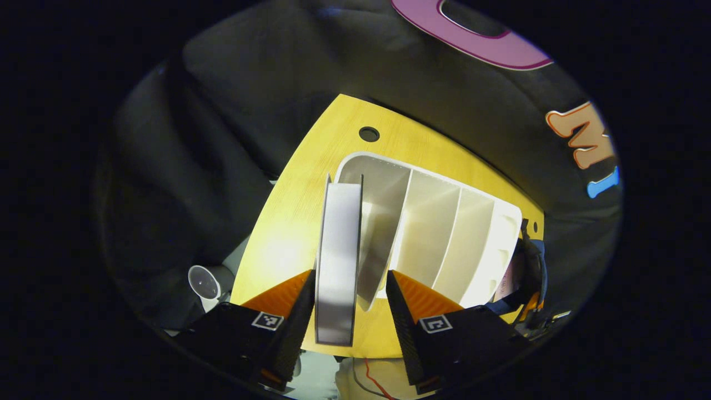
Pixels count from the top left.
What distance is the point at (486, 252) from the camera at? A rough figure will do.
approx. 23 cm
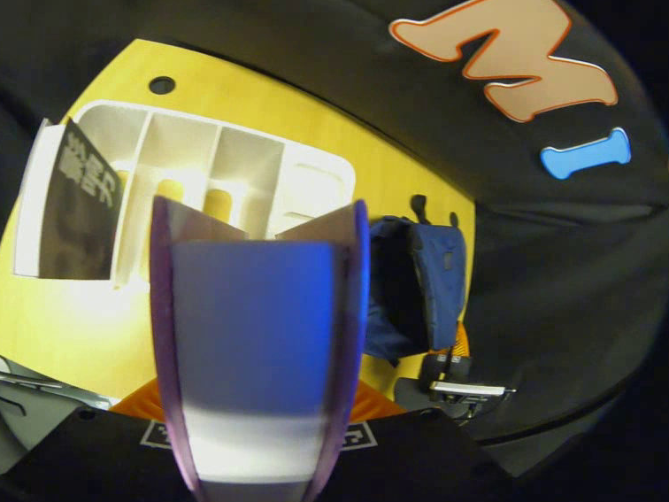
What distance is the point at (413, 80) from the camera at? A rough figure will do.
approx. 37 cm
